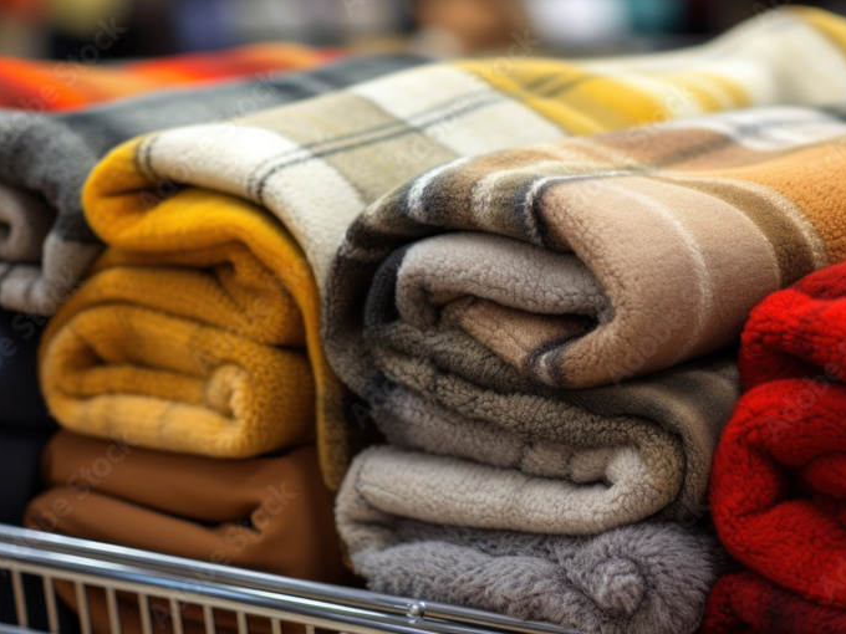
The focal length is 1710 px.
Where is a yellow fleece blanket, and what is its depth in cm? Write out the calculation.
Position in the image: (296, 202)
Edge pixels: (41, 369), (831, 15)
Size in the image = √((831 − 41)² + (369 − 15)²) = 866 px
True size ≈ 42.0 cm
Depth = focal length × true size / size in the image = 1710 × 42.0 / 866 = 82.9 cm
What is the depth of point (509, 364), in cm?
72.2
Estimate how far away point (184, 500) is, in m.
0.83
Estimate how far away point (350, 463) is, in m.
0.79
